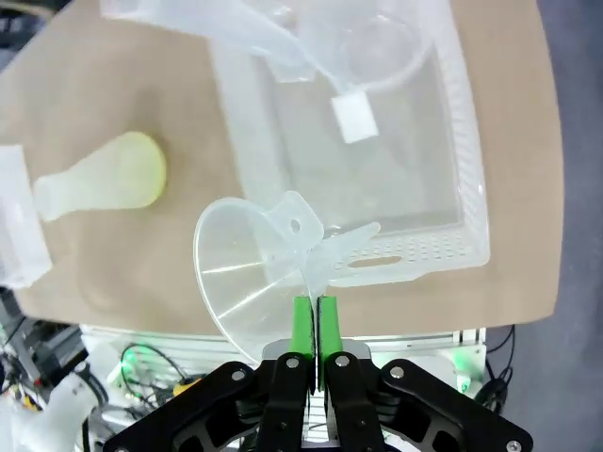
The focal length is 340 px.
> Distance to pixel (57, 336) exceeds distance to pixel (34, 209) by how much?
Close to 44.6 inches.
> Give the depth of pixel (22, 376) relative to the camera.
Pixel (22, 376) sits about 49.1 inches away.
> How far is pixel (57, 336) from pixel (22, 376)?
Estimated: 17.5 inches.
> More than 2 inches between the camera and pixel (324, 372)? Answer yes or no.
Yes
> How do pixel (541, 362) and pixel (376, 54) compare, which is closer to the camera?
Pixel (376, 54) is closest.
> the depth at pixel (510, 25)?
Maybe 10.4 inches.
